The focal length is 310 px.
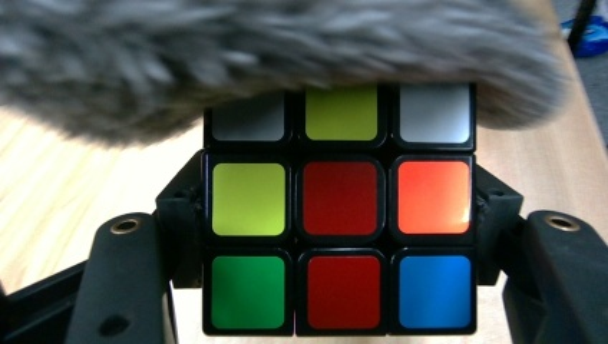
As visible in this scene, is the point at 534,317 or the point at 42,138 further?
the point at 42,138

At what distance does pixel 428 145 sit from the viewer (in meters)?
0.07

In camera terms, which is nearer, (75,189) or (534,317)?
(534,317)

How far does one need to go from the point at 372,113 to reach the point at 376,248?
3.0cm

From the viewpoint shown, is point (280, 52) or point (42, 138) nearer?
point (280, 52)

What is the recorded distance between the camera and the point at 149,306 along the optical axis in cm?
4.9

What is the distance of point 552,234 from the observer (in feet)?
0.21

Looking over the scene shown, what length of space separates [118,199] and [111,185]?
0.02m

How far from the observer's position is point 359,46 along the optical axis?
63mm

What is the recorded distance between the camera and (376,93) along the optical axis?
2.71 inches

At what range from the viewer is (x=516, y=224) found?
2.95 inches

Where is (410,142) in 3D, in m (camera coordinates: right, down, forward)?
(0.024, -0.007, 0.070)

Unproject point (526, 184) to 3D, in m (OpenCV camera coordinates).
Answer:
(0.131, 0.007, 0.182)

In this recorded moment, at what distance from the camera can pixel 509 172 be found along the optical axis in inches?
7.37

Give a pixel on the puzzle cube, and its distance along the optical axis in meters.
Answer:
[340, 211], 0.070 meters

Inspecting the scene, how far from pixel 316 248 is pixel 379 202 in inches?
0.69

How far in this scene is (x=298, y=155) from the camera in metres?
0.07

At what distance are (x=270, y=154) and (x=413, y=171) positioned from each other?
0.107ft
